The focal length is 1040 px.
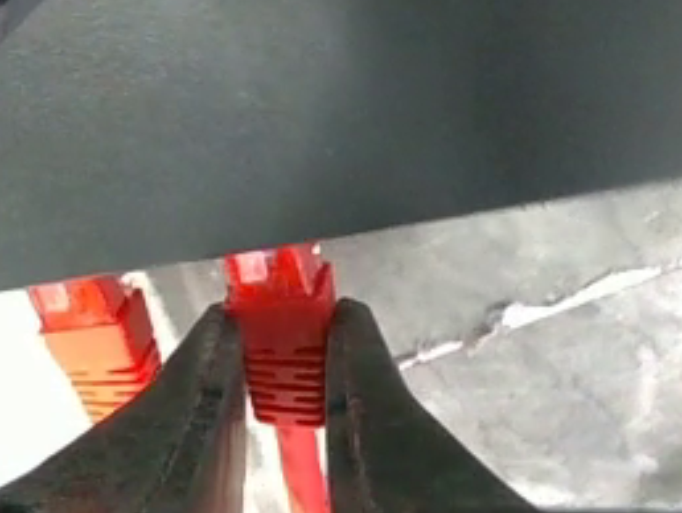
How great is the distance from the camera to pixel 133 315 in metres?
0.147

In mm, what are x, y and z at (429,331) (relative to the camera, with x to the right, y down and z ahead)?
(13, 11, 160)

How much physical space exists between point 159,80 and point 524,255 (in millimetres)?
60

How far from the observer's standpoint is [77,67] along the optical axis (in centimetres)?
11.7

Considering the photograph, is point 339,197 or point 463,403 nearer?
point 339,197

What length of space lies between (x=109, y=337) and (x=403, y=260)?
0.143 ft

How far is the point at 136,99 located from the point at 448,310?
0.202 ft

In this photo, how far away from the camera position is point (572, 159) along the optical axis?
4.43 inches

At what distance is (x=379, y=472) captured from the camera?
0.086 meters

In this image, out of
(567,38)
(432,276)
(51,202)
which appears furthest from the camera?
(432,276)

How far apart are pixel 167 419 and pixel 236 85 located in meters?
0.038

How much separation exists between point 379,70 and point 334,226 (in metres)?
0.022

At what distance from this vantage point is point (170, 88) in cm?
11.6

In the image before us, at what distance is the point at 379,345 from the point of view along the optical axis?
4.87 inches

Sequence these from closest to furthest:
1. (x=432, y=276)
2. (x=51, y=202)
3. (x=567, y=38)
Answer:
(x=567, y=38)
(x=51, y=202)
(x=432, y=276)

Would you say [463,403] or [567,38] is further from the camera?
[463,403]

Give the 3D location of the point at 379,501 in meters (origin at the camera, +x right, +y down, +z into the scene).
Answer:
(0.003, 0.018, 0.079)

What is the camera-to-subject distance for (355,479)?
0.085 meters

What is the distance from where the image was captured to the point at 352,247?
0.155 meters

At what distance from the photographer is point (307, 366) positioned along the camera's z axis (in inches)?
5.41

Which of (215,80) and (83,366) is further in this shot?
(83,366)

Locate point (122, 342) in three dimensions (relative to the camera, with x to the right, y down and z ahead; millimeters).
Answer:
(-30, 12, 145)
